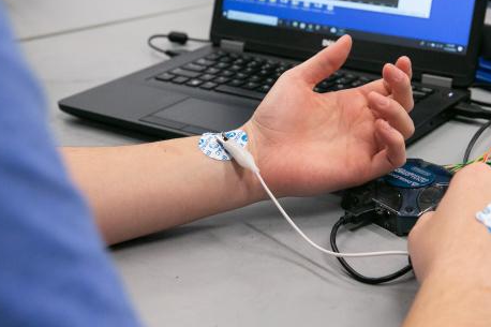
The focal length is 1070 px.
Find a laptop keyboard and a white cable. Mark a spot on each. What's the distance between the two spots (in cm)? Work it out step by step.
Laptop keyboard: at (255, 76), depth ≈ 107.1 cm
White cable: at (255, 171), depth ≈ 86.4 cm
Gap across the image ≈ 7.7 cm
Depth gap = 107.1 − 86.4 = 20.7 cm
Distance = √(gap across the image² + depth gap²) = √(7.7² + 20.7²) = 22.1 cm
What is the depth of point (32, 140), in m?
0.56
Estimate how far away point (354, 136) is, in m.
0.91
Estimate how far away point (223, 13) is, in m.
1.15
